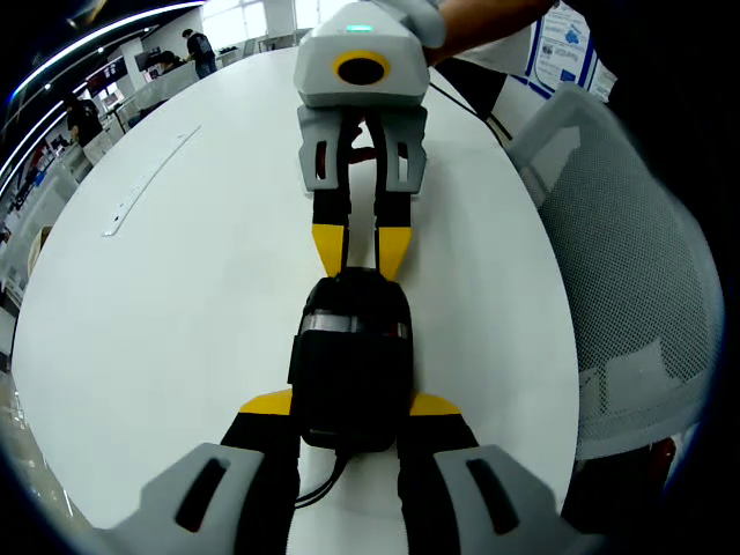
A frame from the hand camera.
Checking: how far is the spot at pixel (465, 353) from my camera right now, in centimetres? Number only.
15.8

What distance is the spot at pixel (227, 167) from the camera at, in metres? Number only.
0.262

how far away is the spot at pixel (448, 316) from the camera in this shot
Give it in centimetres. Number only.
17.2

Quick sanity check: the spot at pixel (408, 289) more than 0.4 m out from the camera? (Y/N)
N

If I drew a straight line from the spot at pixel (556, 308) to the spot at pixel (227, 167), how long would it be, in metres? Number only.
0.411

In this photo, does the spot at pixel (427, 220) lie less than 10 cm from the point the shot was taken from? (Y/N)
N

